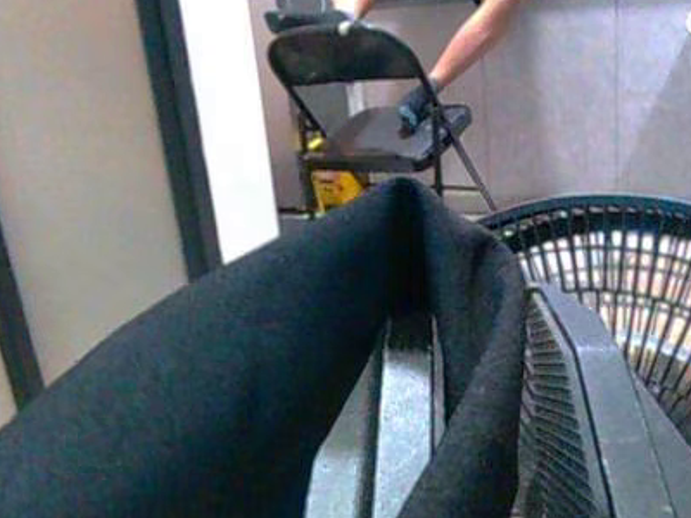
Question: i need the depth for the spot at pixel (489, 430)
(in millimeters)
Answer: 79 millimeters

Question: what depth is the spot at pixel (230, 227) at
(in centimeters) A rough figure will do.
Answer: 125 centimeters

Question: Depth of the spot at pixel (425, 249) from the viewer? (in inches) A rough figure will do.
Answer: 4 inches

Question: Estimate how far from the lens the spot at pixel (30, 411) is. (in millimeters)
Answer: 82 millimeters

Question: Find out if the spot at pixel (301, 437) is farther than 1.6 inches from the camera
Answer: Yes

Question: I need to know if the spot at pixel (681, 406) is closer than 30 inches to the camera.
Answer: Yes

